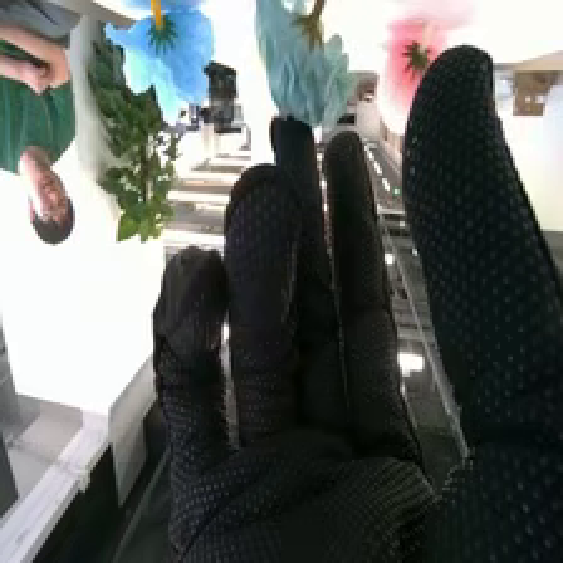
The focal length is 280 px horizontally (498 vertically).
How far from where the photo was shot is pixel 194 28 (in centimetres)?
13.7

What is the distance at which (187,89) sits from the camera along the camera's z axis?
140mm

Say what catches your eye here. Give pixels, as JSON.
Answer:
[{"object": "blue flower", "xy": [177, 56]}, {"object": "pink flower", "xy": [423, 51]}, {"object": "teal flower", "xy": [302, 64]}]

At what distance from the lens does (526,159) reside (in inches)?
150.00

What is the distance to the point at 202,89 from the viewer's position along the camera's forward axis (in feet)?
0.472

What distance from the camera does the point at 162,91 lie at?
0.140 meters
